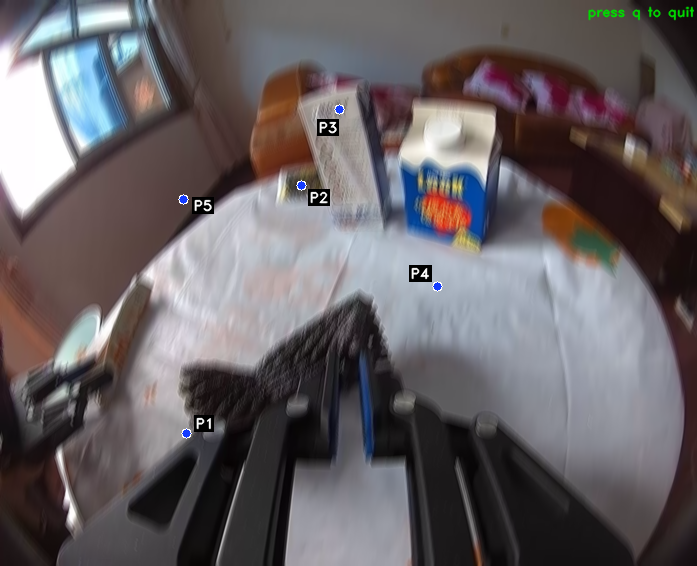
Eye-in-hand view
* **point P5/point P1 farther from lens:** Point P5
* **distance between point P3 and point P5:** 207.3 cm
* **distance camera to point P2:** 31.5 cm
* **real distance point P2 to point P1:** 29.1 cm
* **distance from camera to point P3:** 17.9 cm
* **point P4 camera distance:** 18.7 cm
